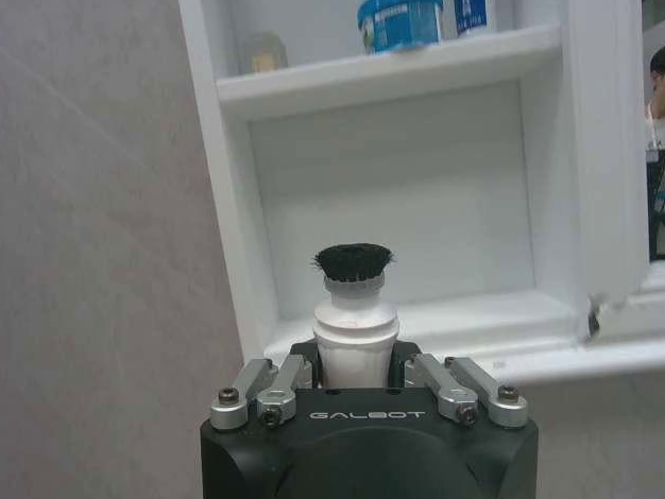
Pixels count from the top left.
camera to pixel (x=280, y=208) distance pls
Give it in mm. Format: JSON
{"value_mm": 424}
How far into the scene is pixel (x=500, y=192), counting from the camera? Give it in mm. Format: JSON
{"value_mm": 415}
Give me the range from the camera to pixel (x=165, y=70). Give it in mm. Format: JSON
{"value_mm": 427}
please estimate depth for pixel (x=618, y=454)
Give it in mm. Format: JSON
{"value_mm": 470}
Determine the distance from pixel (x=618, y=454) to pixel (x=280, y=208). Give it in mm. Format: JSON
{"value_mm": 473}
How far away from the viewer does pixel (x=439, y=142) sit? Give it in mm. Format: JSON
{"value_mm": 412}
